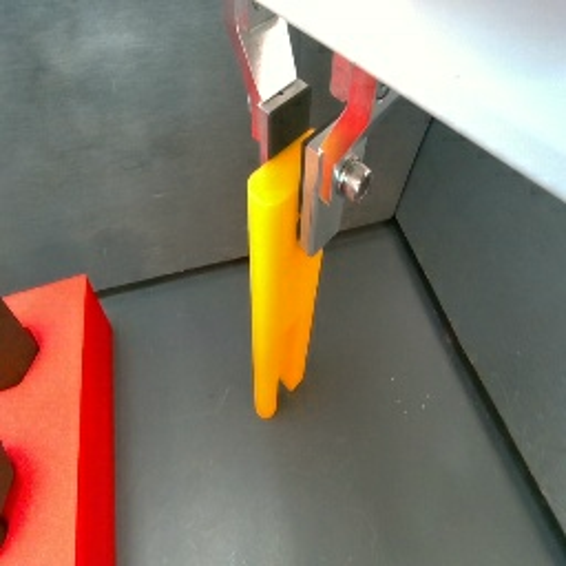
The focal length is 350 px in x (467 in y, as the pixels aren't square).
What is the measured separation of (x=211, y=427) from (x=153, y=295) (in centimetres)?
10.6

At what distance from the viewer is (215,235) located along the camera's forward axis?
0.296 m

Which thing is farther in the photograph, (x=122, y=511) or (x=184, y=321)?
(x=184, y=321)

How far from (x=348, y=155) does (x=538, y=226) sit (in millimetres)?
197

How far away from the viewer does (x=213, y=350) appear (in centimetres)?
26.7

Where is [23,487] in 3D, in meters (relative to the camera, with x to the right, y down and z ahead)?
(-0.126, 0.076, 0.171)

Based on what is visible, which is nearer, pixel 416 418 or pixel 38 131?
pixel 416 418

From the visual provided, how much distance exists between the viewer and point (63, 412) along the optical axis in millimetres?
190

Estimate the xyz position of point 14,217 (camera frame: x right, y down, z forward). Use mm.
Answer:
(-205, -40, 268)

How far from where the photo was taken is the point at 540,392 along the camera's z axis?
0.699ft

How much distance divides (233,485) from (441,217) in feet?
0.740

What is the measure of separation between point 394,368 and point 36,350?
0.239 meters

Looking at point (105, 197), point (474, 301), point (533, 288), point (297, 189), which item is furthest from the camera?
point (105, 197)

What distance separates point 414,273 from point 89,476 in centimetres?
26.4

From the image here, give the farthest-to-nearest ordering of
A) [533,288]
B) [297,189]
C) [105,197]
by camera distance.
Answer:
[105,197] → [533,288] → [297,189]

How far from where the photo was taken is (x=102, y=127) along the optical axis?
0.272 meters

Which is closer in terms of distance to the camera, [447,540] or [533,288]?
[447,540]

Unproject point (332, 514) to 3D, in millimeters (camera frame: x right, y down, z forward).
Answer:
(34, 104, 209)

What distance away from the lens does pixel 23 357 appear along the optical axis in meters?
0.199

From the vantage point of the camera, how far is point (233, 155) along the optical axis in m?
0.291

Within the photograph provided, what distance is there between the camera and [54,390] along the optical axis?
0.645 ft

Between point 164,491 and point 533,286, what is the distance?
0.857 feet

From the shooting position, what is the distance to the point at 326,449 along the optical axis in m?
0.228
